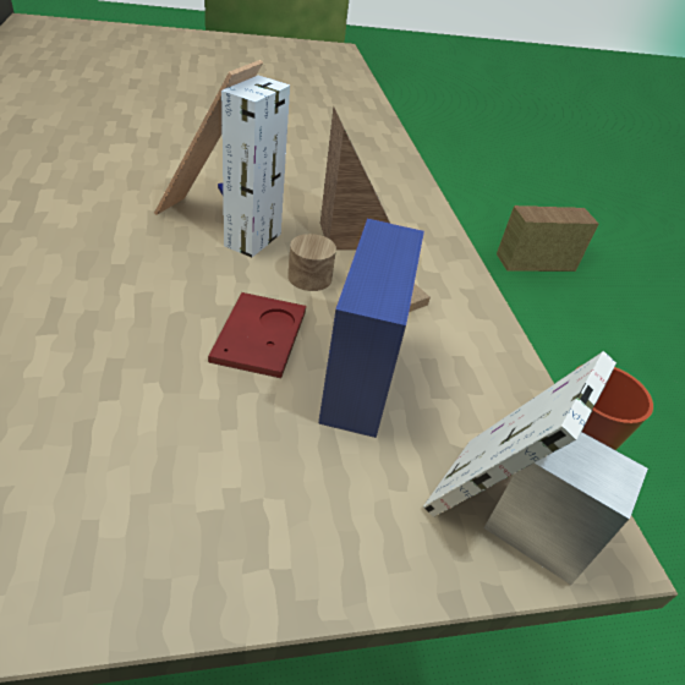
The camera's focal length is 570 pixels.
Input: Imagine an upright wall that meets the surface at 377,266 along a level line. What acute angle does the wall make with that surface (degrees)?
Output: 90°
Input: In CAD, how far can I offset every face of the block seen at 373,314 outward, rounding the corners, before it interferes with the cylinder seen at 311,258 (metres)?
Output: 0.071 m
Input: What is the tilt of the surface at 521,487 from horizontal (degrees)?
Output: 90°
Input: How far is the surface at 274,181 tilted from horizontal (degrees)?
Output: 90°
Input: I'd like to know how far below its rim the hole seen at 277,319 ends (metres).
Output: 0.005 m
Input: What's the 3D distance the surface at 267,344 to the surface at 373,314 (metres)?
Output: 0.186 m
